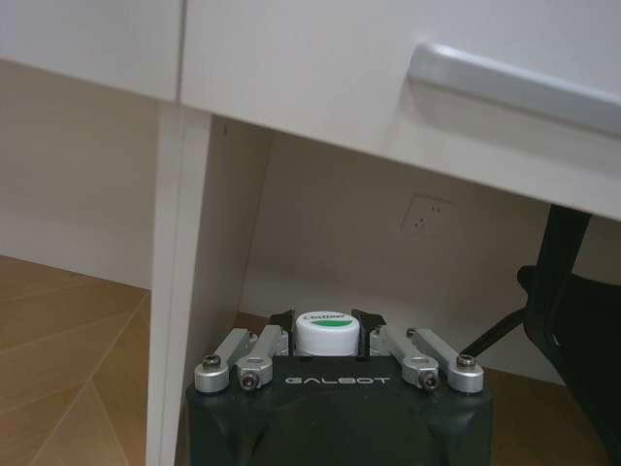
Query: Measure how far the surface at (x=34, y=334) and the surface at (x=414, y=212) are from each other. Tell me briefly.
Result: Just about 74.3 cm.
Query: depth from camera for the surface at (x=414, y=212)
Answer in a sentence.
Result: It's 72.4 cm away.
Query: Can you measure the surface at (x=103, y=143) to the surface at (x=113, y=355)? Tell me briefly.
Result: Around 40.2 cm.
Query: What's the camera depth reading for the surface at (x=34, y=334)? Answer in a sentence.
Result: It's about 69.0 cm away.
